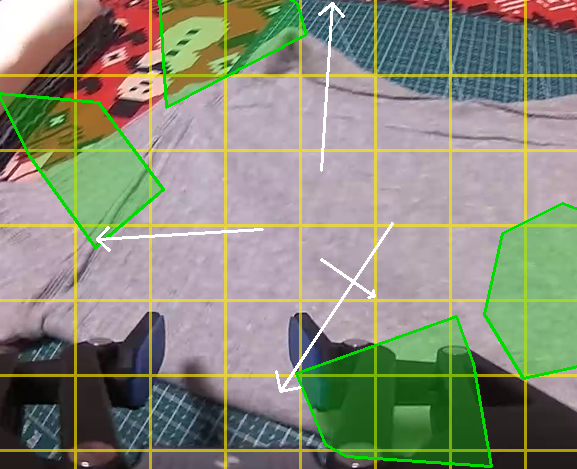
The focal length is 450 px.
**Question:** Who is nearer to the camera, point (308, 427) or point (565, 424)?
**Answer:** Of the two, point (308, 427) and point (565, 424), the one nearest the camera is point (565, 424).

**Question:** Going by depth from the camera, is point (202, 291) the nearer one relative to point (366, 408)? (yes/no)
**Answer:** No

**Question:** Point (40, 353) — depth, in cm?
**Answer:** Relative to the camera, point (40, 353) sits at a depth of 21.7 cm.

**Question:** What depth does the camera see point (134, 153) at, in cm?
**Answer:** Point (134, 153) has a depth from the camera of 28.6 cm.

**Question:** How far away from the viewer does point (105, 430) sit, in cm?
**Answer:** From the viewpoint of this photo, point (105, 430) is 6.0 cm away.

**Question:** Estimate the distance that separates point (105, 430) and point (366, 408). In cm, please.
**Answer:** The distance of point (105, 430) from point (366, 408) is about 4.2 cm.

